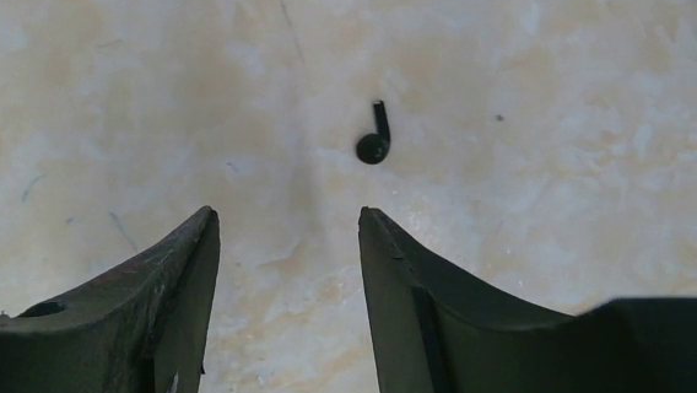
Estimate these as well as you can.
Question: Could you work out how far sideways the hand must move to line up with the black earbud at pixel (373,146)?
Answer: For the black earbud at pixel (373,146): 3.9 centimetres right.

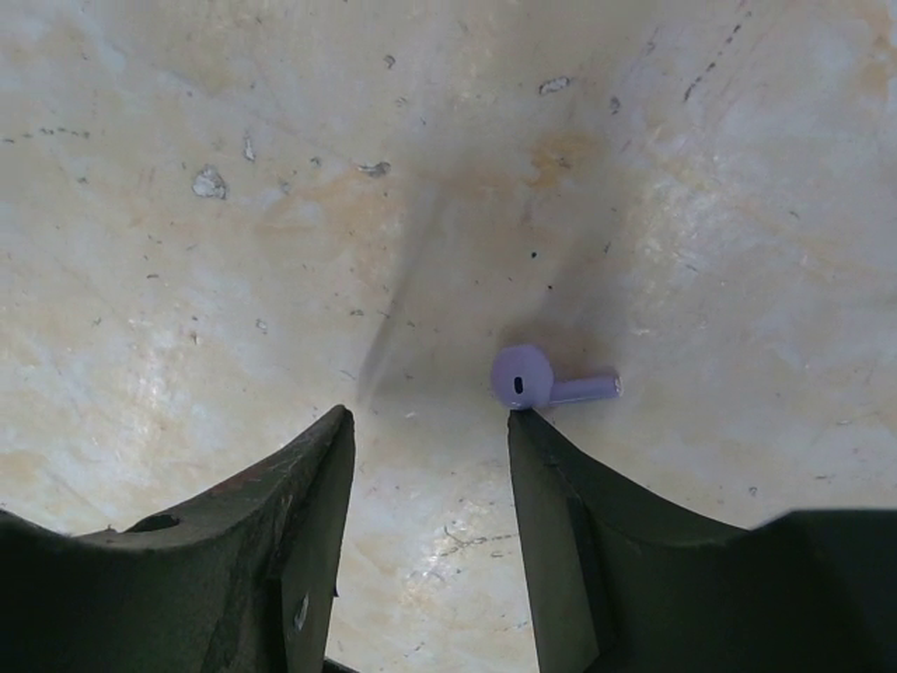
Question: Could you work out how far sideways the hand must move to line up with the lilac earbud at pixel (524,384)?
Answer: For the lilac earbud at pixel (524,384): 2.4 centimetres right.

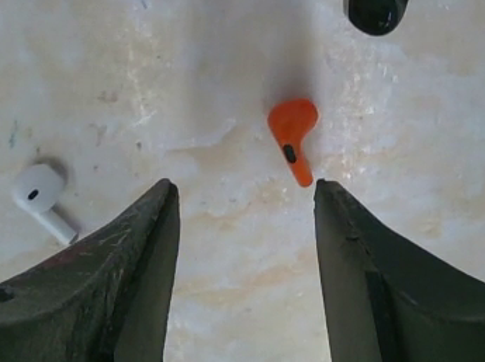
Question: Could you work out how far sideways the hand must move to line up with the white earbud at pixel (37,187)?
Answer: For the white earbud at pixel (37,187): 7.2 centimetres left.

